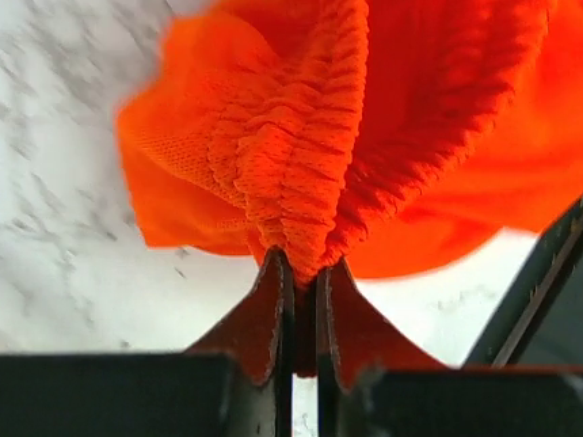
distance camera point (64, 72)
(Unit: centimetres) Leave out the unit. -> 28.7
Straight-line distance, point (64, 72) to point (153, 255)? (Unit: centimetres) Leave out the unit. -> 11.1
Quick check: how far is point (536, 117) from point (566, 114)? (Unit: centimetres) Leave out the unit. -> 1.8
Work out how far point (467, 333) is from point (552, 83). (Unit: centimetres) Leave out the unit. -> 15.5
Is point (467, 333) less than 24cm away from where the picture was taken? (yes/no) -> No
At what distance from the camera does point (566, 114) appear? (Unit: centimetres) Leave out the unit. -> 27.4
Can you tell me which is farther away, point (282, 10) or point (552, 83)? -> point (552, 83)
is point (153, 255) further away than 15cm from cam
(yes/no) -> Yes
